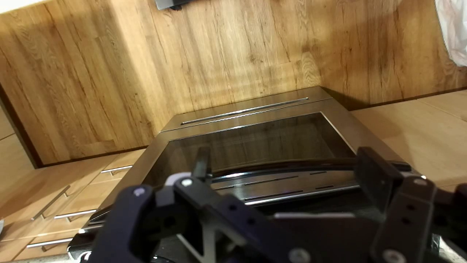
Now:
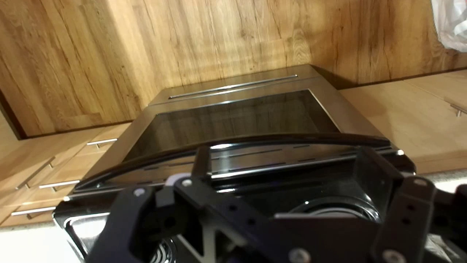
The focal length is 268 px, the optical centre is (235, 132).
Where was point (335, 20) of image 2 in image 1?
[343, 43]
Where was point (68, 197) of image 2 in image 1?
[83, 229]
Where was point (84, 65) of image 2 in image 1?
[99, 94]
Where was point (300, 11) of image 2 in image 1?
[308, 35]
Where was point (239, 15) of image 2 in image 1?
[248, 42]
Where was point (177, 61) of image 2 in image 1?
[189, 87]
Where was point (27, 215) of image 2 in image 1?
[42, 247]
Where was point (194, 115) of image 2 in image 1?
[206, 141]
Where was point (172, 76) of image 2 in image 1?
[183, 102]
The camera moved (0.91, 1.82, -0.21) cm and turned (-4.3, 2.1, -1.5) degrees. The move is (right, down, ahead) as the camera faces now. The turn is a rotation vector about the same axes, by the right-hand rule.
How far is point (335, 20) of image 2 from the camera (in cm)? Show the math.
In image 1: (343, 43)
Lens distortion: small
Without the rotation = (343, 43) rotated by (4.3, -2.1, 1.5) degrees = (337, 24)
Parallax in y = 24 - 20 = 4 px, too small to triangulate
Estimated depth: about 121.2 cm
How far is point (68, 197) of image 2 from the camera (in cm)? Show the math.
In image 1: (83, 229)
Lens distortion: small
Without the rotation = (83, 229) rotated by (4.3, -2.1, 1.5) degrees = (71, 205)
Parallax in y = 205 - 197 = 8 px, too small to triangulate
Estimated depth: about 61.9 cm
